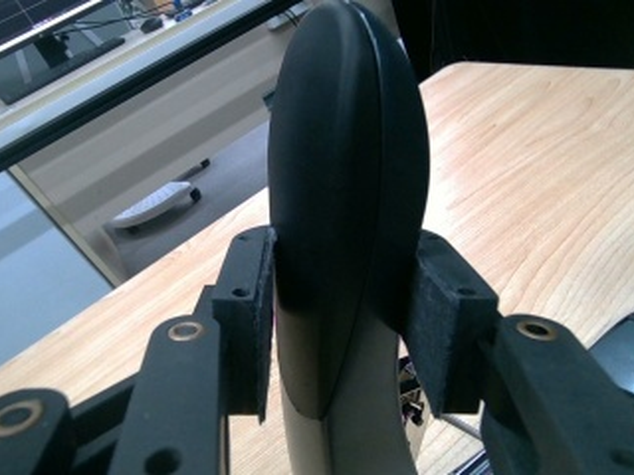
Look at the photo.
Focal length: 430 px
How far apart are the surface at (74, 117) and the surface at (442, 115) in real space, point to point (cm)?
83.4 centimetres.
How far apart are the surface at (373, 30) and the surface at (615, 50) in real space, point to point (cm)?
141.0 centimetres.
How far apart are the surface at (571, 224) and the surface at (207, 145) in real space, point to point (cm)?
138.8 centimetres.
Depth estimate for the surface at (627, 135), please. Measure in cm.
40.7 centimetres.
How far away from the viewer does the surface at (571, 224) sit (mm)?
350 millimetres.
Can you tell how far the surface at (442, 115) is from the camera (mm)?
557 millimetres.
